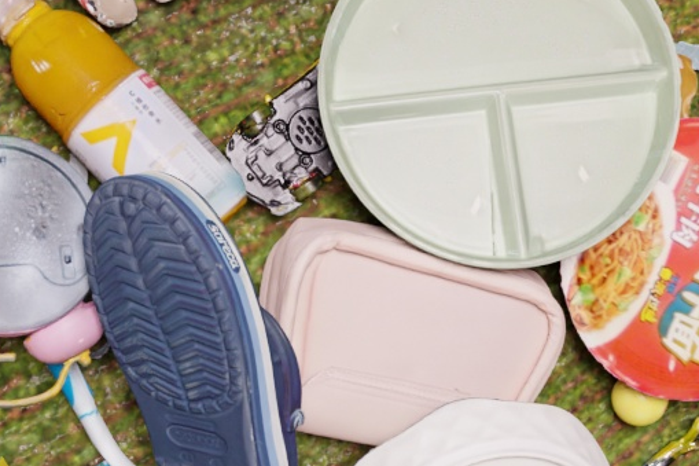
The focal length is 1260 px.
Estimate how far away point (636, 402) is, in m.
0.884
